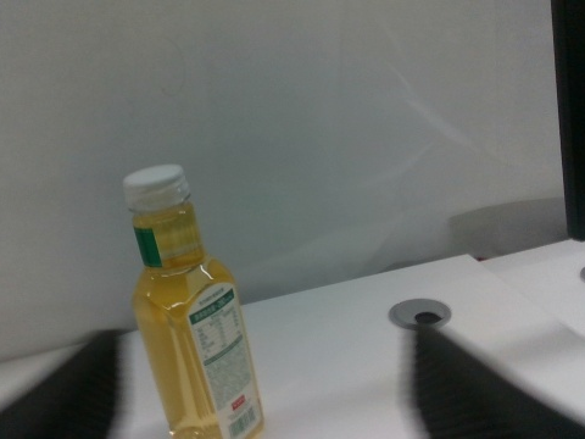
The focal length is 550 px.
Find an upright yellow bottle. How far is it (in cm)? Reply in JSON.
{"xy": [191, 334], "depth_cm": 34.6}
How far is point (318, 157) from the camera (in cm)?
59.4
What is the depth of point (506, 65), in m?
0.61
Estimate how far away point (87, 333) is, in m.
0.60
